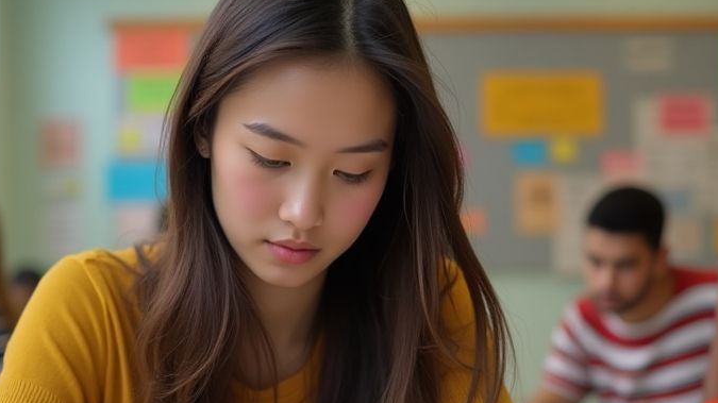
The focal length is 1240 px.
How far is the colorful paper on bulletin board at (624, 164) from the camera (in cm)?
557.0
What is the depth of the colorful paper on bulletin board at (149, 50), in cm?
560.9
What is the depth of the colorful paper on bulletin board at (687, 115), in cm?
557.8
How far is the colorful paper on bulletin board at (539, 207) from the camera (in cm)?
557.8
